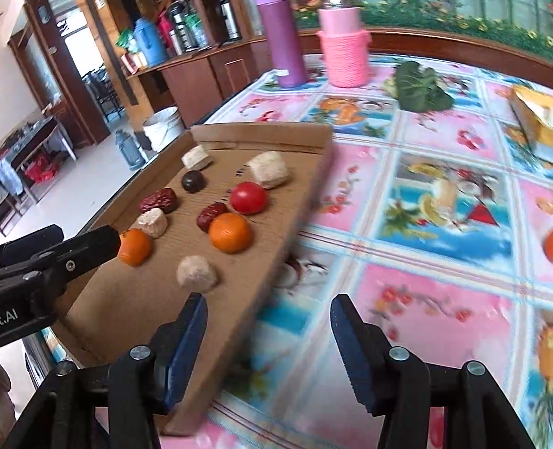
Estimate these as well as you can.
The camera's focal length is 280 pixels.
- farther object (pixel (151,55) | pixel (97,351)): Pixel (151,55).
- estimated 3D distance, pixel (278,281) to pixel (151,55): 1859 mm.
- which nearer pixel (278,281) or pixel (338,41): Pixel (278,281).
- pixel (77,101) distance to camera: 2632 mm.
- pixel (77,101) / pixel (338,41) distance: 3740 mm.
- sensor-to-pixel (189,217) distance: 273 mm.
